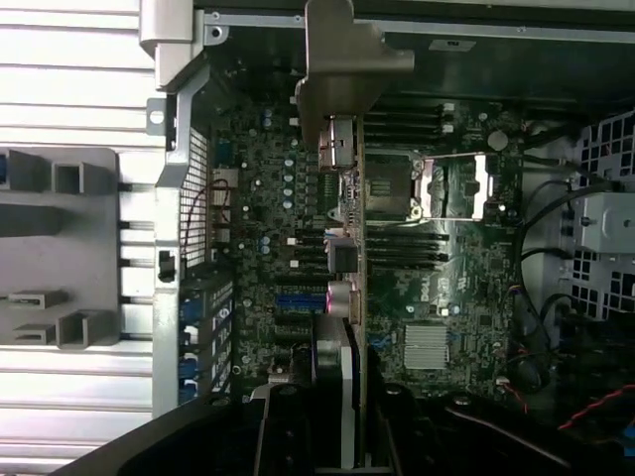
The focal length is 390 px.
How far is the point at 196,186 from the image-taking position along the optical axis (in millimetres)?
313

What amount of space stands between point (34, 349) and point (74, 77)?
11.50 inches

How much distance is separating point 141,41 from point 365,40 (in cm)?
20.0

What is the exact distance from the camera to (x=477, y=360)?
397 millimetres

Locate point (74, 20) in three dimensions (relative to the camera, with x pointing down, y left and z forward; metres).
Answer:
(-0.230, 0.250, 0.400)

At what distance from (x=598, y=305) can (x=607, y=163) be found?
13.3 cm

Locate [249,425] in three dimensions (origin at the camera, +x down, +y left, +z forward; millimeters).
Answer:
(46, 17, 97)

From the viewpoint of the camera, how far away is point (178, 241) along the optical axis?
0.796ft

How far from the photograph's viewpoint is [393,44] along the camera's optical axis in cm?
26.1

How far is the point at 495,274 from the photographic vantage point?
393mm

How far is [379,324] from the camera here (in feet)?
1.298

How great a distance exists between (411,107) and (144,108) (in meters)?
0.273

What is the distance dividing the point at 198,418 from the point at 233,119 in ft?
1.117

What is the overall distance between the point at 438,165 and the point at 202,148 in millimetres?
224

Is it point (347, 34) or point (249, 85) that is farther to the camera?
point (249, 85)

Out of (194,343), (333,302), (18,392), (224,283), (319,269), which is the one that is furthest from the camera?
(18,392)

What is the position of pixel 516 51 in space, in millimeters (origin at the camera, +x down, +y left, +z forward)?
(-131, -136, 263)

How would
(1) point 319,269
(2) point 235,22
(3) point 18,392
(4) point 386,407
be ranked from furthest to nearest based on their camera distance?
(3) point 18,392 → (1) point 319,269 → (2) point 235,22 → (4) point 386,407

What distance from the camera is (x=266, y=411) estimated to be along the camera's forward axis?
0.095 metres

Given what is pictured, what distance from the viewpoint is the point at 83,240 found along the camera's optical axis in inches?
15.94

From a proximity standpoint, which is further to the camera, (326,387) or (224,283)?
(224,283)

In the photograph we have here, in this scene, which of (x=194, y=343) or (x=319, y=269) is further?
(x=319, y=269)

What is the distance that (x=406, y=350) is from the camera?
1.290ft
